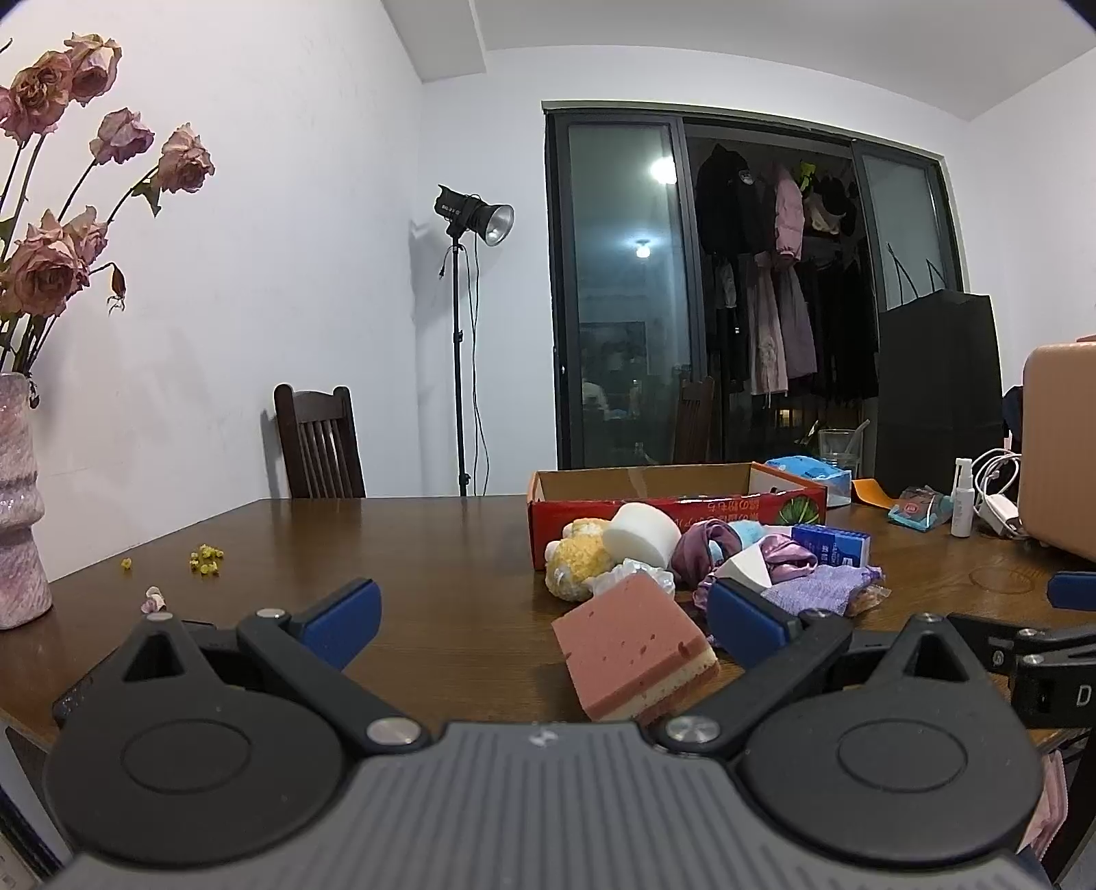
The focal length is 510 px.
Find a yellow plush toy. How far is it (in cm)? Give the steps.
Position in the image: (576, 557)
Endpoints: (546, 560), (613, 560)
Size in pixels = 613 - 546 = 67 px
Physical size ≈ 5.6 cm
Depth = focal length * physical size / size in pixels = 510 * 5.6 / 67 = 42.6 cm
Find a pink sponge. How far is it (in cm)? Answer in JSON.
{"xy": [633, 653], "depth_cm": 24.8}
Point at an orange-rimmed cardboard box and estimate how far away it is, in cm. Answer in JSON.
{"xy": [762, 498], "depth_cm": 50.0}
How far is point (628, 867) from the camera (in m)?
0.037
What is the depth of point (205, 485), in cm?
77.0
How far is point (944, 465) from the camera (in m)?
0.578
